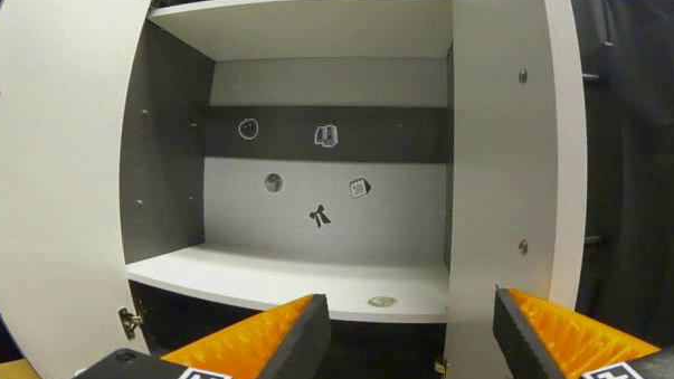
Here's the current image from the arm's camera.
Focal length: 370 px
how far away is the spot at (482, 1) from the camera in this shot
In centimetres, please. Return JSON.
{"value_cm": 22.4}
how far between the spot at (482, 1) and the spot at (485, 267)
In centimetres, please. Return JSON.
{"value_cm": 23.0}
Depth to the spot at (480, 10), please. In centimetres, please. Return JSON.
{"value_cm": 23.3}
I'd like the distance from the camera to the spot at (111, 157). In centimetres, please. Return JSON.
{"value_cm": 43.7}
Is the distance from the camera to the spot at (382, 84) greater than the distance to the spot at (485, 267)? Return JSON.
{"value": true}
